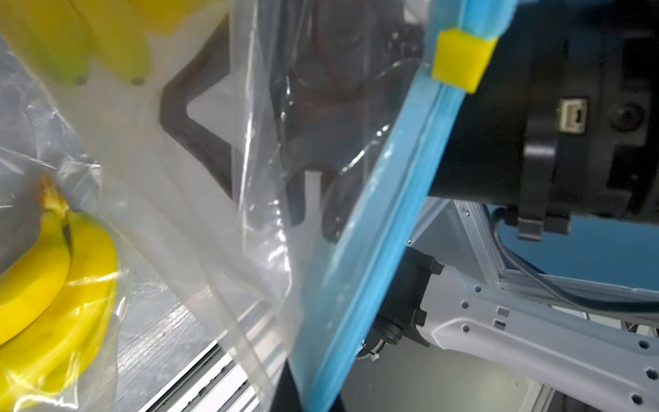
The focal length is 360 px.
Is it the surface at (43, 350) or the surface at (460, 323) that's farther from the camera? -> the surface at (460, 323)
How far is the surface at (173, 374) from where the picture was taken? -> 0.371 m
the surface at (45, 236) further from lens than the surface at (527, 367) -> nope
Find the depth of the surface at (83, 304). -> 0.253 m
